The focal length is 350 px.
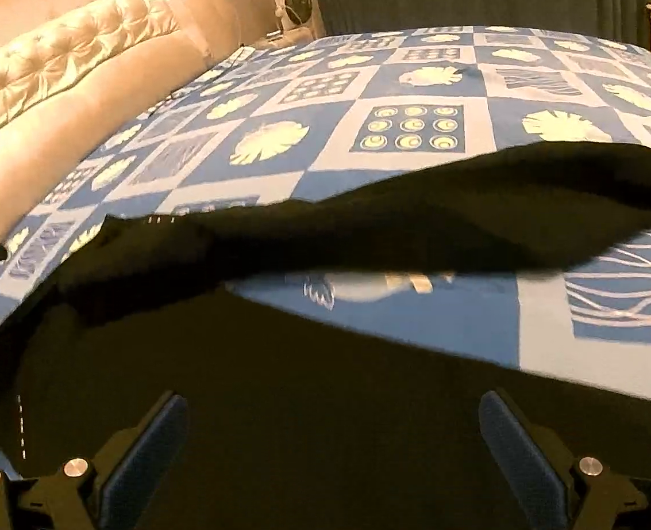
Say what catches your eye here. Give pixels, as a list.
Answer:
- tufted headboard (47,75)
- blue-and-white patterned bedspread (645,300)

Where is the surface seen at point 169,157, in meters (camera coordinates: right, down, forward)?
(-0.311, -0.218, 0.639)

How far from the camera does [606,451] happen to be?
0.126 m

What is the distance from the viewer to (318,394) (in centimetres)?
20.5

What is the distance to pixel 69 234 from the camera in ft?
1.783

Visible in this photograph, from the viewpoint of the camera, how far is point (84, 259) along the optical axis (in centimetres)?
32.9

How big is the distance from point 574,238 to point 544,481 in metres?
0.238

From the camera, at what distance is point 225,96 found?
2.915ft

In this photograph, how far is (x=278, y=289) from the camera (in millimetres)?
283

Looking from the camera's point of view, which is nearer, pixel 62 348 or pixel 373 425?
pixel 373 425

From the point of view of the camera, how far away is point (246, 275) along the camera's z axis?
0.982 ft

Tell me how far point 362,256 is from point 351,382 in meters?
0.102

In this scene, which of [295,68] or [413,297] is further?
[295,68]

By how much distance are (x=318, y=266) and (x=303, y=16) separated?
265.3 centimetres

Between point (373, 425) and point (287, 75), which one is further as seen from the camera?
point (287, 75)

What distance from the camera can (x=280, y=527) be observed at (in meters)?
0.149

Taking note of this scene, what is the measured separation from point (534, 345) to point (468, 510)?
111mm

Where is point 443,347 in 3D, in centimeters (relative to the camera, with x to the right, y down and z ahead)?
(7.4, 5.1, 20.9)
